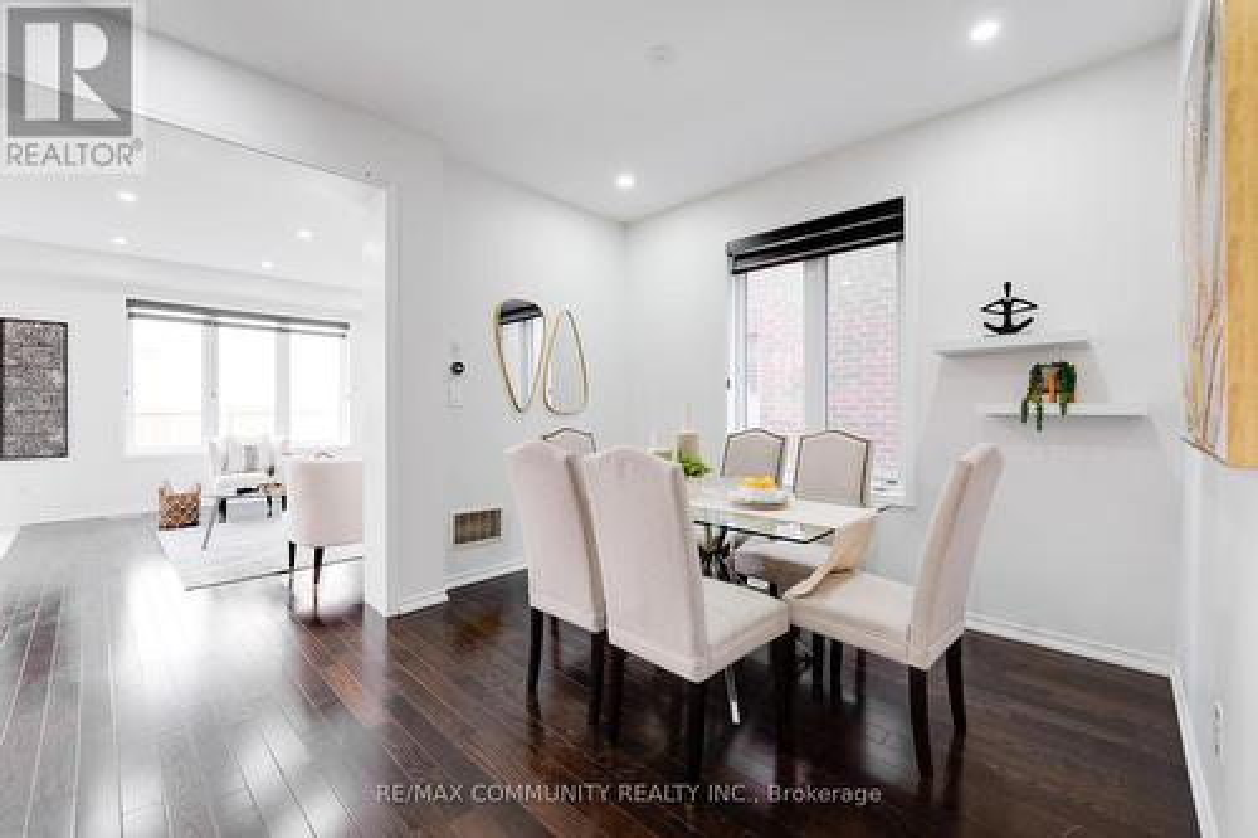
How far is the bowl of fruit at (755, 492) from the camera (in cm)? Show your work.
Opposite edges: (728, 496), (790, 497)
Actual size: about 28.4 cm
Apparent size = sqrt((790 - 728)^2 + (497 - 496)^2) = 62 px
Focal length: about 530 px
Depth = focal length * actual size / apparent size = 530 * 28.4 / 62 = 242.8 cm
